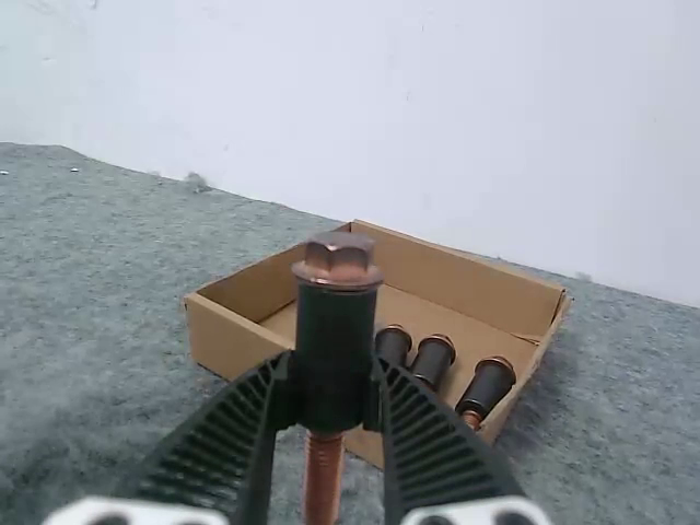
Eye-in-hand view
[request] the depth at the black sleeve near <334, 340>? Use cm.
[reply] Around 10.9 centimeters.
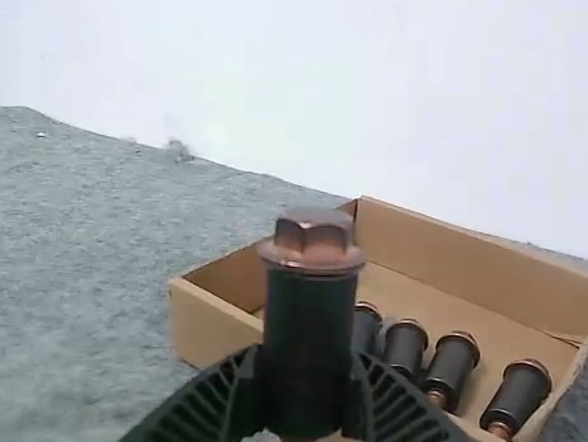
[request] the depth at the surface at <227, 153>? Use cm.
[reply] Around 53.8 centimeters.
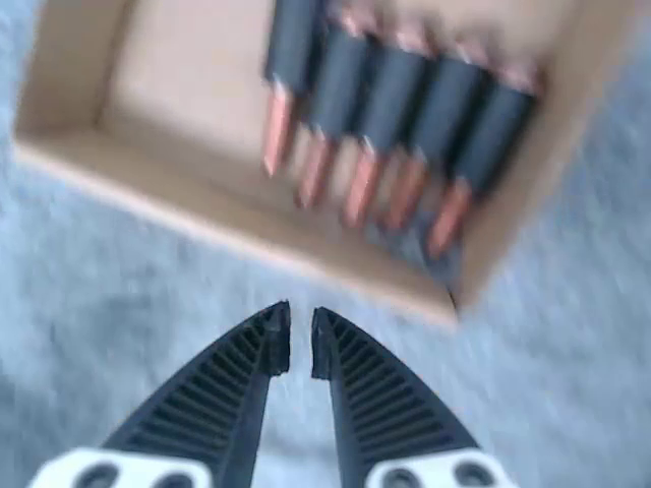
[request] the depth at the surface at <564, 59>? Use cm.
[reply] Around 16.5 centimeters.
